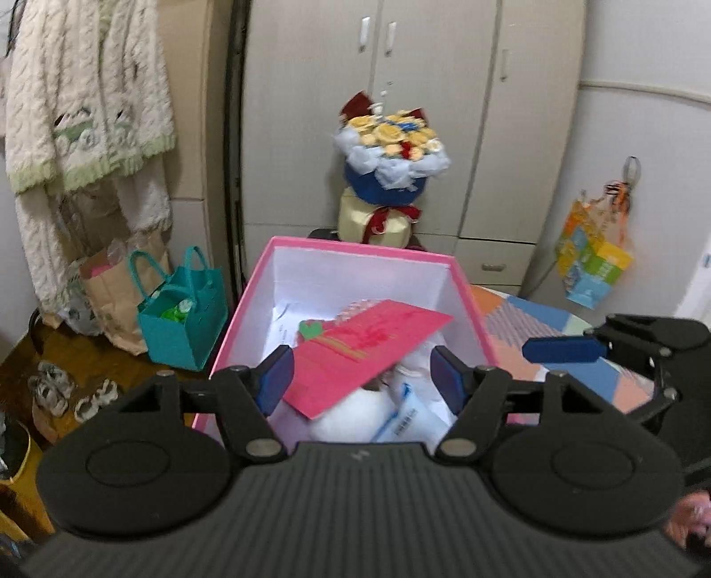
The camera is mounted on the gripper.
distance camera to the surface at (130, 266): 0.82 meters
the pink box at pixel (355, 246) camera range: 0.37 meters
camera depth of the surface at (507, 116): 0.89 meters
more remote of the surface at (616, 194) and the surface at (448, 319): the surface at (616, 194)
